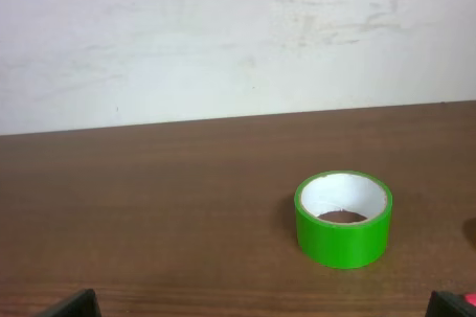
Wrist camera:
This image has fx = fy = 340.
What does the green tape roll measure across in centimetres? Roughly is fine. Number only.
Answer:
8
Give me the depth of the green tape roll. I need it in centimetres. Roughly is fine. Number only.
Answer:
29
